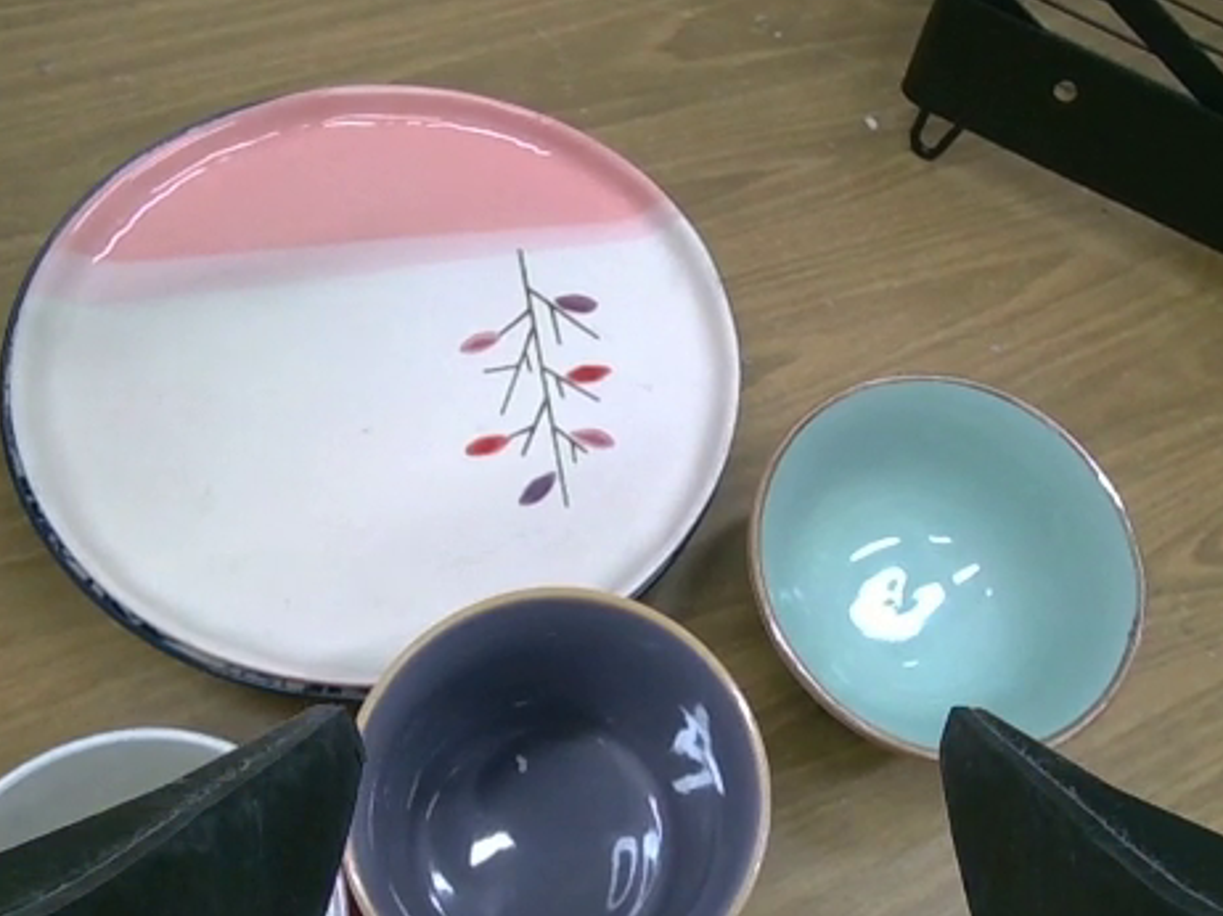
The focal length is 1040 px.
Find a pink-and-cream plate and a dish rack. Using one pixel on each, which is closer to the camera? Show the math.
Pink-and-cream plate: pixel (371, 361), depth: about 31.2 cm
Dish rack: pixel (1136, 75), depth: about 36.2 cm
Comparison: 31.2 < 36.2
Answer: pink-and-cream plate
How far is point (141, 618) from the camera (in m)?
0.27
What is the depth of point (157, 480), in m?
0.29
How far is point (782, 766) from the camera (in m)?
0.33
